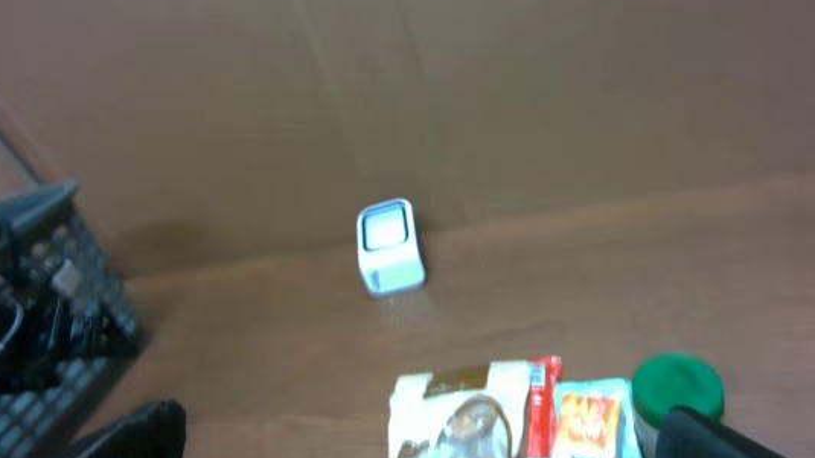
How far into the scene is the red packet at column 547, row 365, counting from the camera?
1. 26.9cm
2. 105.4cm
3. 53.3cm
3.
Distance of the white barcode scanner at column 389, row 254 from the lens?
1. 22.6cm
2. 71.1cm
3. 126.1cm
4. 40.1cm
2.
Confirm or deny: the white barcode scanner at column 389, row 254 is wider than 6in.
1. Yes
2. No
2.
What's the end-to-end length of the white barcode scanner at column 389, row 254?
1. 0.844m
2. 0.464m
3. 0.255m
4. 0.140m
4.
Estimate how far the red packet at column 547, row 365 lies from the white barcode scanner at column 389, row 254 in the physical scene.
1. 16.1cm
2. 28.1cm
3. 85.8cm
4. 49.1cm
2.
